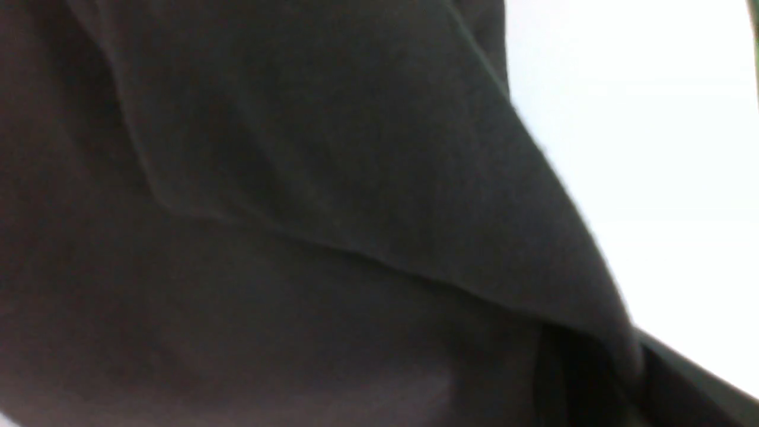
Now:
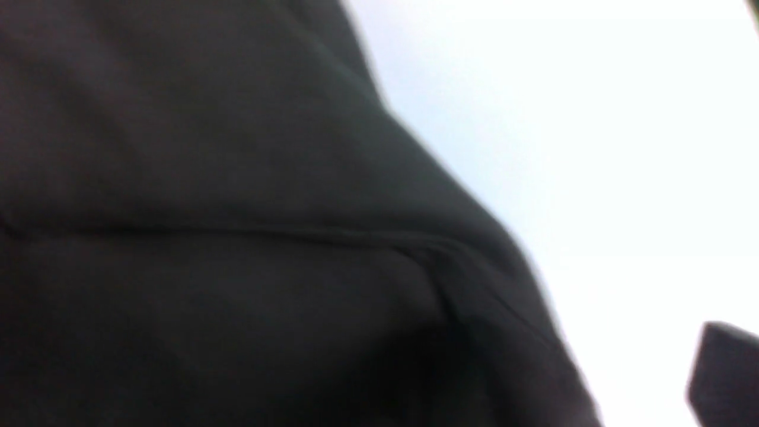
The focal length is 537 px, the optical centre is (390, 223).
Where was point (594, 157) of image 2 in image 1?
[617, 96]
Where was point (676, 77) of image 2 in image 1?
[683, 63]
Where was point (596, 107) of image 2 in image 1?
[628, 63]
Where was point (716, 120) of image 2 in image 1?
[701, 100]
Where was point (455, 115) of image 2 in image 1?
[542, 37]
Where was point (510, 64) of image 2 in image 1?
[584, 16]
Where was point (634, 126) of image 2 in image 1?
[648, 84]
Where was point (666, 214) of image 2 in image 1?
[651, 150]
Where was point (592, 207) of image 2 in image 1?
[607, 127]
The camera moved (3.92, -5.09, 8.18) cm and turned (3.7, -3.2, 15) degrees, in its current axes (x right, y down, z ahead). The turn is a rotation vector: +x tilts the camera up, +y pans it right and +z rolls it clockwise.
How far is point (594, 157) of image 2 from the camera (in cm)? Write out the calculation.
Same point in image 1: (617, 96)
Lens distortion: small
With the camera's turn undone = (617, 96) rotated by (-3.7, 3.2, -15) degrees = (612, 71)
Parallax in y = 71 − 157 = -86 px
Pixels from centre = 71 − 223 = -152 px
Depth = (focal length × move down − pixels from centre × move ahead) / parallax = (537 × (-5.09) − (-152) × 8.18) / (-86) = (-2733.33 − (-1243.36)) / (-86) = -1489.97 / (-86) = 17.3 cm
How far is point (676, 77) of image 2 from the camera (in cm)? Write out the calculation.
Same point in image 1: (683, 63)
Lens distortion: small
With the camera's turn undone = (683, 63) rotated by (-3.7, 3.2, -15) degrees = (668, 21)
Parallax in y = 21 − 77 = -56 px
Pixels from centre = 21 − 223 = -202 px
Depth = (focal length × move down − pixels from centre × move ahead) / parallax = (537 × (-5.09) − (-202) × 8.18) / (-56) = (-2733.33 − (-1652.36)) / (-56) = -1080.97 / (-56) = 19.3 cm
